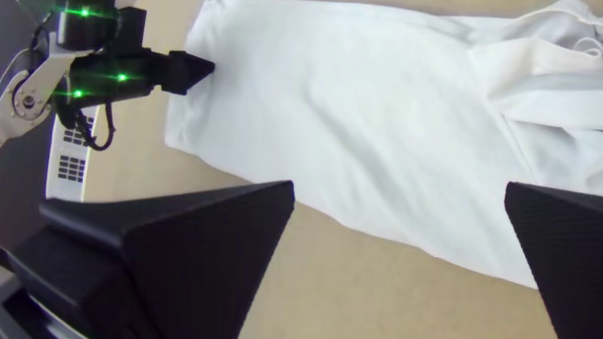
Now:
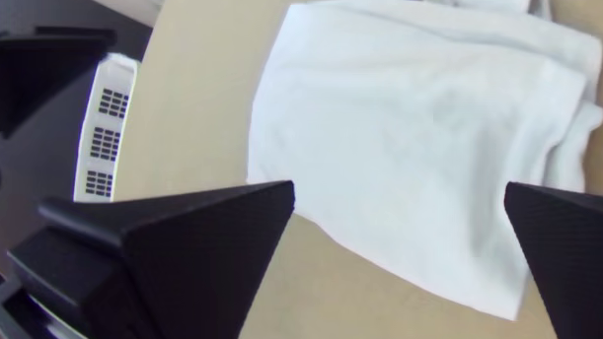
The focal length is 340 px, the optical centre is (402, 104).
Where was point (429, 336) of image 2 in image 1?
[381, 312]
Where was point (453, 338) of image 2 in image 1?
[403, 314]
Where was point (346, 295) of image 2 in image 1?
[304, 271]
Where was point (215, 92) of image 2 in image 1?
hidden
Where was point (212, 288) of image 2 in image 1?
on the gripper
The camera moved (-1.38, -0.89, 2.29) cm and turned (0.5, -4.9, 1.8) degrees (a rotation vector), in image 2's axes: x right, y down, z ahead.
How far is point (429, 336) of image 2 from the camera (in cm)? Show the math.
In image 1: (381, 312)
Lens distortion: too large to triangulate
Estimated depth ≈ 24.3 cm
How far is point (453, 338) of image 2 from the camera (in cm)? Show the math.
In image 1: (403, 314)
Lens distortion: too large to triangulate
Estimated depth ≈ 23.5 cm
